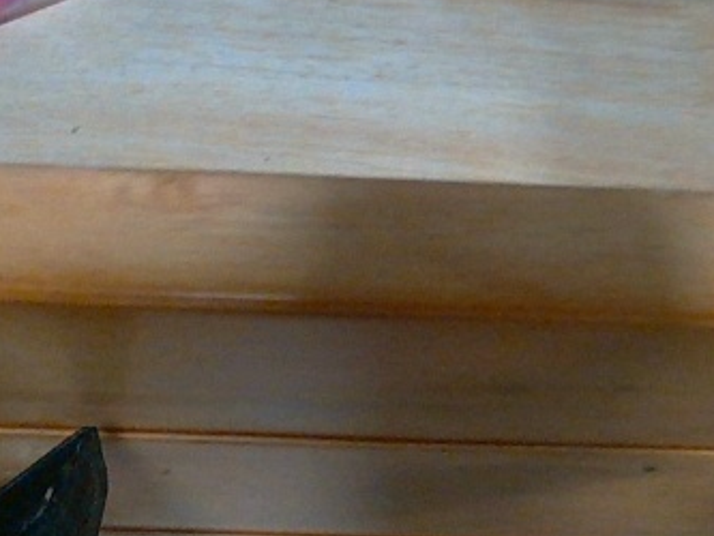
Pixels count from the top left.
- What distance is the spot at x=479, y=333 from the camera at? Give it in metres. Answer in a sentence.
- Relative to the camera, the spot at x=479, y=333 sits at a depth of 0.073 metres.
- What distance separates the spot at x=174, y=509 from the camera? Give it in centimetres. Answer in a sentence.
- The distance from the camera to the spot at x=174, y=509 is 12.7 centimetres.
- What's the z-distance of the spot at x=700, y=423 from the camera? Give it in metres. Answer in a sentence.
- The camera is separated from the spot at x=700, y=423 by 0.094 metres.
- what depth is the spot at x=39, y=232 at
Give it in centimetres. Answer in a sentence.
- The distance from the camera to the spot at x=39, y=232 is 7.4 centimetres.
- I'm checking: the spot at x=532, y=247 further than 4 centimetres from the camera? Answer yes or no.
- yes
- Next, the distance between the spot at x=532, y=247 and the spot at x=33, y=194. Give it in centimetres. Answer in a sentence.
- Between the spot at x=532, y=247 and the spot at x=33, y=194, the distance is 4.4 centimetres.
